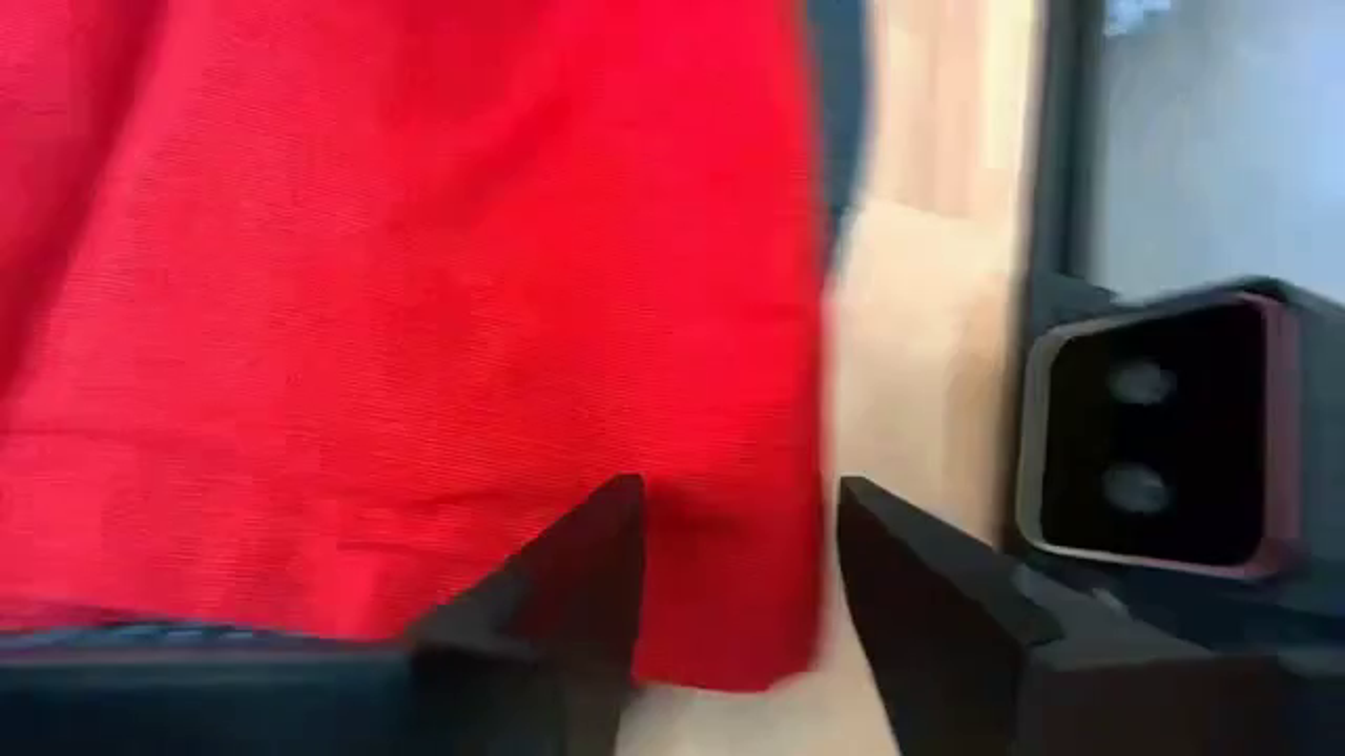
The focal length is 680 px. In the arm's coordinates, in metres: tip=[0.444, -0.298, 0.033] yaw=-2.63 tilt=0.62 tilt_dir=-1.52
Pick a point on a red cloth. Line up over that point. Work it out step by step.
Red cloth: pixel (408, 229)
Going straight down, the gripper lands at: (734, 504)
Error right in the picture: about -0.053 m
Error up in the picture: about 0.044 m
Picture right, in the arm's axes = (cos(yaw), sin(yaw)) = (cos(-2.63), sin(-2.63)) = (-0.872, -0.490)
Picture up, in the arm's axes = (-sin(yaw), cos(yaw)) = (0.490, -0.872)
Move = error right * picture right + error up * picture up = -0.053 * (-0.872, -0.490) + 0.044 * (0.490, -0.872) = (0.068, -0.012) m
Goal = tip + move = (0.444, -0.298) + (0.068, -0.012) = (0.512, -0.310) m
Length of the move = sqrt(0.068^2 + (-0.012)^2) = 0.069 m
Lined up before the move (within 0.02 m)? 0.069 >= 0.02, so no
